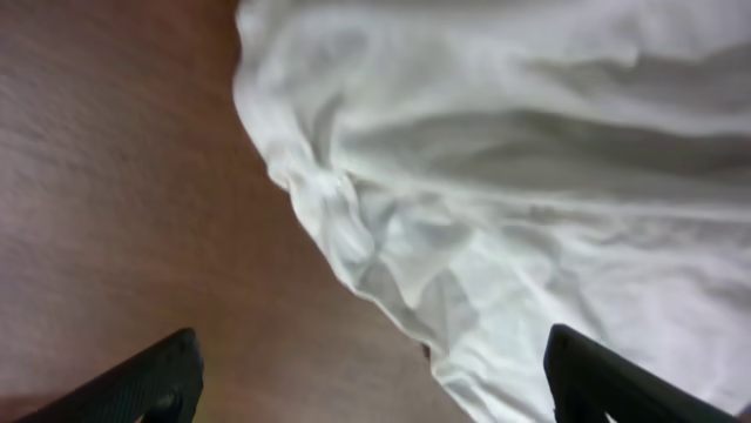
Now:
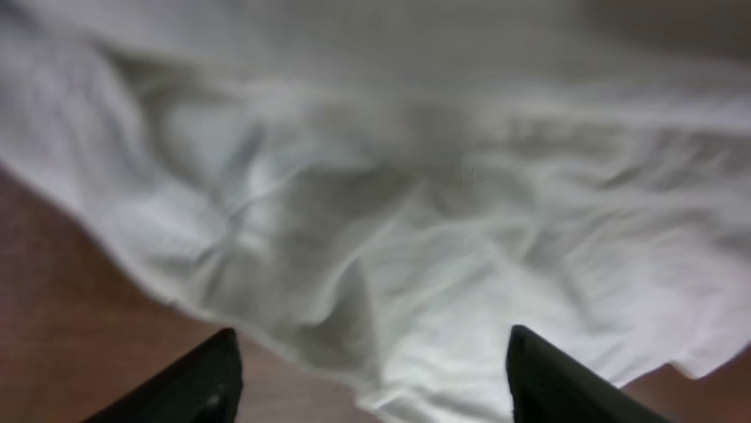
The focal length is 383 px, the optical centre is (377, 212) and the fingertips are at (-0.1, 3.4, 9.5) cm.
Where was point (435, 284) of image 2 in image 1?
[487, 297]
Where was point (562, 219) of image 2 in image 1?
[575, 262]
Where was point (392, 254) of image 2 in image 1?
[460, 274]
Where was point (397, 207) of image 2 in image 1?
[463, 246]
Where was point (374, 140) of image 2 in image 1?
[452, 210]
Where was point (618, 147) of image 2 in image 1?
[608, 221]
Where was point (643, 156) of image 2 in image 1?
[629, 227]
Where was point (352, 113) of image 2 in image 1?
[442, 196]
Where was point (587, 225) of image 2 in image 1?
[597, 269]
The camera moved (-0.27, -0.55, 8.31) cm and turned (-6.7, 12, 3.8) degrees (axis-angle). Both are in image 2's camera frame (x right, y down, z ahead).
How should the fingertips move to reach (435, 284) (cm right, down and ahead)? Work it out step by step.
Match in image 1: (487, 297)
Lens distortion: small
Without the rotation = (487, 297) rotated by (6.7, -12, -3.8) degrees = (406, 244)
Shift in y = 244 - 284 = -40 px
Pixels from centre = 244 - 212 = 32 px
Depth = (focal length × move down - pixels from centre × move ahead) / shift = (383 × (-0.55) - 32 × 8.31) / (-40) = (-210.65 - 265.92) / (-40) = -476.57 / (-40) = 11.9 cm
Right of the camera = (x - centre x) × depth / focal length = (435 - 377) × 11.9 / 383 = 1.8 cm
Down from the camera = (y - centre y) × depth / focal length = (284 - 212) × 11.9 / 383 = 2.2 cm
From the fingertips = (right, down, depth) - fingertips = (1.8, 2.2, 11.9) - (-0.1, 3.4, 9.5) = (1.9, -1.2, 2.4) cm
If I closed now, would that point be between the fingertips? no
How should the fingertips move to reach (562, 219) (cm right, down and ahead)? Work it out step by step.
Match in image 1: (575, 262)
Lens distortion: small
Without the rotation = (575, 262) rotated by (6.7, -12, -3.8) degrees = (482, 205)
Shift in x = 482 - 562 = -80 px
Pixels from centre = 482 - 377 = 105 px
Depth = (focal length × move right - pixels from centre × move ahead) / shift = (383 × (-0.27) - 105 × 8.31) / (-80) = (-103.41 - 872.55) / (-80) = -975.96 / (-80) = 12.2 cm
Right of the camera = (x - centre x) × depth / focal length = (562 - 377) × 12.2 / 383 = 5.9 cm
Down from the camera = (y - centre y) × depth / focal length = (219 - 212) × 12.2 / 383 = 0.2 cm
From the fingertips = (right, down, depth) - fingertips = (5.9, 0.2, 12.2) - (-0.1, 3.4, 9.5) = (6.0, -3.2, 2.7) cm
If I closed now, would that point be between the fingertips? no
